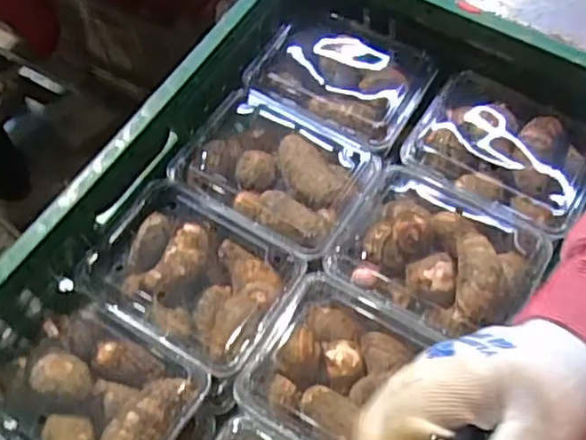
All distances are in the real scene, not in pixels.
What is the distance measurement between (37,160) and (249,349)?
4.172 feet

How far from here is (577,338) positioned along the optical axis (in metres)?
0.29

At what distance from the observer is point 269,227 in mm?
596

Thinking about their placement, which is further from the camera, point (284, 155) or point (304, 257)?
point (284, 155)

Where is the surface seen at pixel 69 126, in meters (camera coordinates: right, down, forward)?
(-0.552, -0.230, 1.632)

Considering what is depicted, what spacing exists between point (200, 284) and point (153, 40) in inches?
38.08

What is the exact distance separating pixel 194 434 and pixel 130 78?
122.0cm

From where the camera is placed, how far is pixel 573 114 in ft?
2.06

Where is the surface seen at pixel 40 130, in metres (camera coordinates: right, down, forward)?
(-0.659, -0.233, 1.724)

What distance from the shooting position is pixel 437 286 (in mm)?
571

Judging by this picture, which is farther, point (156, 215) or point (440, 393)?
point (156, 215)

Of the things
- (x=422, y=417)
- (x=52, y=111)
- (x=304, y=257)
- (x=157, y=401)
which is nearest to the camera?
(x=422, y=417)

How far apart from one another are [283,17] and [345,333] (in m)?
0.36

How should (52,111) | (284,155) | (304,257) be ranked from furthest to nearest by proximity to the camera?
(52,111) > (284,155) > (304,257)

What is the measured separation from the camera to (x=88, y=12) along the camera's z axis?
4.710 ft

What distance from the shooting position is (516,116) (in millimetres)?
637

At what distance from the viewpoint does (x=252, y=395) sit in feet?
1.69

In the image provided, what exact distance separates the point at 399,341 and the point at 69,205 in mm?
299

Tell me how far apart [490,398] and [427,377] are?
2.7 centimetres

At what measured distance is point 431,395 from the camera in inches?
10.37

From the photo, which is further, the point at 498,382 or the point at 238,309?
the point at 238,309

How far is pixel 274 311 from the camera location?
56.1cm

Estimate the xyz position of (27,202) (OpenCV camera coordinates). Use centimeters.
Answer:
(-59.5, -3.9, 148.0)
